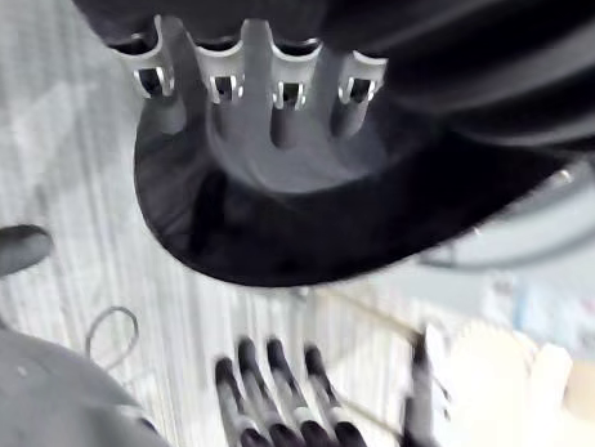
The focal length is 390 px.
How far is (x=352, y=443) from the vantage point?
0.751ft

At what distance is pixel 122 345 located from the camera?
2.215ft

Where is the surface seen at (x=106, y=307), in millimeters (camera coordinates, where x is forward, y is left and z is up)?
(634, 316, -138)

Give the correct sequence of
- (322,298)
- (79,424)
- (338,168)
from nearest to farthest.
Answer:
(79,424) < (338,168) < (322,298)

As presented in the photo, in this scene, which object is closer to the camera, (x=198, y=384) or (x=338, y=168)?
(x=338, y=168)

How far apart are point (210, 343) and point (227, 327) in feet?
0.15

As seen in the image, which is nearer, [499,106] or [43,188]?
[499,106]

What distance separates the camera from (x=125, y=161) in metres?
0.58

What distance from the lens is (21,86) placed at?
1.550 feet

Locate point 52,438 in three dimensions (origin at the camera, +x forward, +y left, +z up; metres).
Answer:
(0.163, 0.103, -0.090)

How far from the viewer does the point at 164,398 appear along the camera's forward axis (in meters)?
0.76

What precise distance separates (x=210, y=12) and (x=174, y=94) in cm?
7.5

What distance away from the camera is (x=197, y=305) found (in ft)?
2.47

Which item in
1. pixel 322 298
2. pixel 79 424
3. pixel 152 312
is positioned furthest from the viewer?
pixel 322 298

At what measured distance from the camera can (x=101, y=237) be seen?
1.948ft

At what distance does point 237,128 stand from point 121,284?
51.1cm

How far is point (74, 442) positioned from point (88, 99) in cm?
49.3

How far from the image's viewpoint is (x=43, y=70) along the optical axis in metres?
0.48

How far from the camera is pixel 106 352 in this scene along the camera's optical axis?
0.66 meters

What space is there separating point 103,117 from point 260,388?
0.46 meters

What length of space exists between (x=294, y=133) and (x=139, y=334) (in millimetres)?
637

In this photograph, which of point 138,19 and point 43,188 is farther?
point 43,188

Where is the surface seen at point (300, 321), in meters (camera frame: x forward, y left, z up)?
(0.956, -0.006, -0.235)
